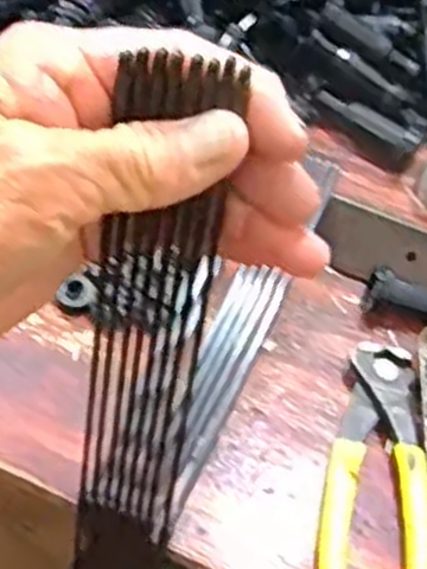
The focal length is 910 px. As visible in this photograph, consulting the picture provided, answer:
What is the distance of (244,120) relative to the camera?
25.0cm

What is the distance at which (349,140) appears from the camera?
0.536 metres

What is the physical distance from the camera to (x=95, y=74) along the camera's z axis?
0.246 metres

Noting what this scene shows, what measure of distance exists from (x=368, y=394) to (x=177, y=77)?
0.756 feet

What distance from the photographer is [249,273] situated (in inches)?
17.69

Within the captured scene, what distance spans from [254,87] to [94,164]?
0.049 meters

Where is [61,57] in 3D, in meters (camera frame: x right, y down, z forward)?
(-0.041, -0.061, 0.243)

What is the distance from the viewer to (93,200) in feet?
0.771

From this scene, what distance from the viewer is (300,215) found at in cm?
26.8

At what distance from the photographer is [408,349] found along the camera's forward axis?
0.456m

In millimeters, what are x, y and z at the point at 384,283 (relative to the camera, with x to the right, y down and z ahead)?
(85, 0, 459)

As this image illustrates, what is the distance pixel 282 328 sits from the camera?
0.458 metres

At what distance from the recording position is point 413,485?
40.7 cm

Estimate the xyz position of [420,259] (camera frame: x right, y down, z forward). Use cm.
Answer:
(10.8, -1.3, 48.1)
